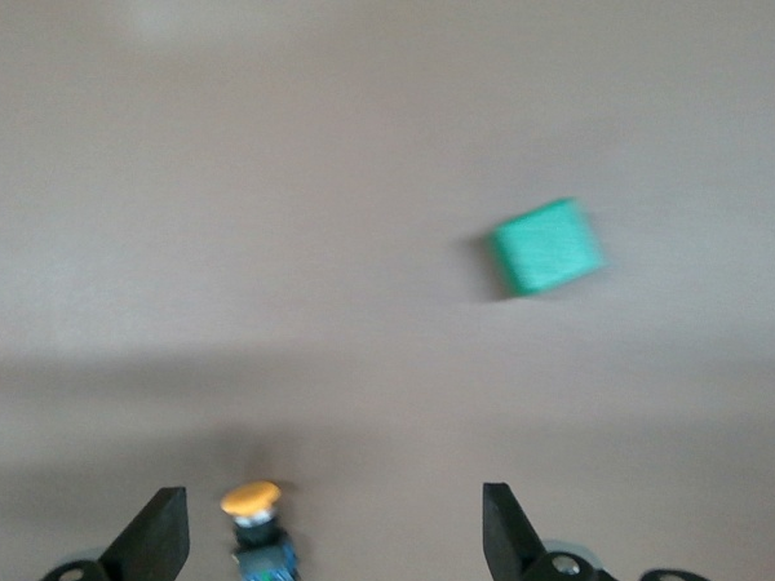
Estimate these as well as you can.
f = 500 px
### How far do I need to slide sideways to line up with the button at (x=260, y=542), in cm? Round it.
left by 6 cm

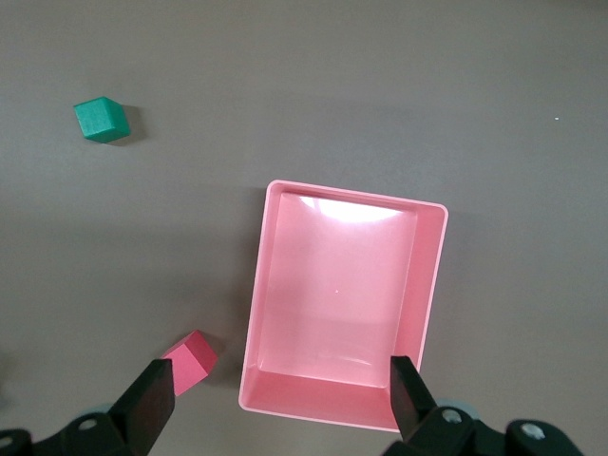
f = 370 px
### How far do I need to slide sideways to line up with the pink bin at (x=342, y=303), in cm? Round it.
right by 7 cm

